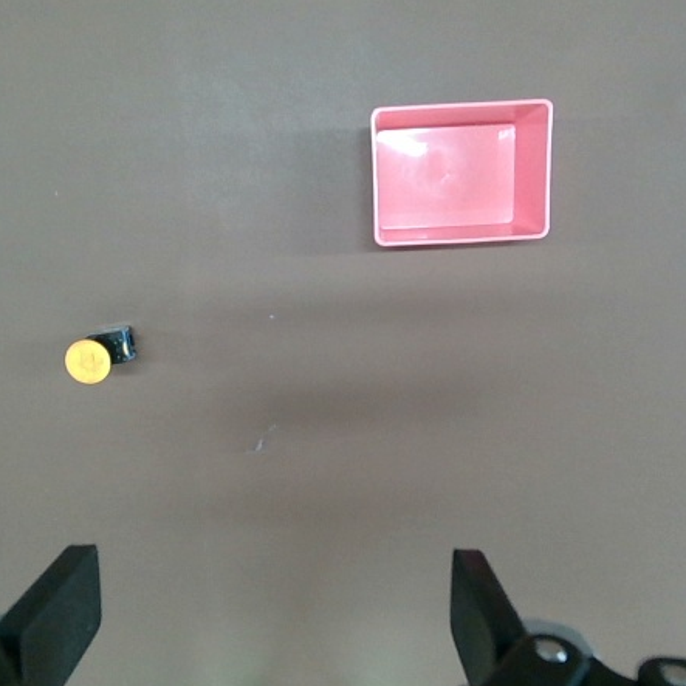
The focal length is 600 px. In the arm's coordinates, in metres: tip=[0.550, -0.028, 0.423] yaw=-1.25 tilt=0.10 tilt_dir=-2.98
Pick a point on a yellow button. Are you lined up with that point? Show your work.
Yellow button: pixel (89, 360)
Going straight down, the gripper lands at: (312, 315)
Gap right in the image ~ -0.191 m
Gap up in the image ~ -0.024 m
Image right, in the arm's axes = (cos(yaw), sin(yaw)) = (cos(-1.25), sin(-1.25)) = (0.315, -0.949)
Image up, in the arm's axes = (-sin(yaw), cos(yaw)) = (0.949, 0.315)
Move = gap right * image right + gap up * image up = -0.191 * (0.315, -0.949) + (-0.024) * (0.949, 0.315) = (-0.083, 0.174) m
New position = tip + move = (0.550, -0.028) + (-0.083, 0.174) = (0.467, 0.146) m
Length of the move = sqrt((-0.083)**2 + 0.174**2) = 0.193 m
Lined up (within 0.02 m)? 0.193 >= 0.02, so no
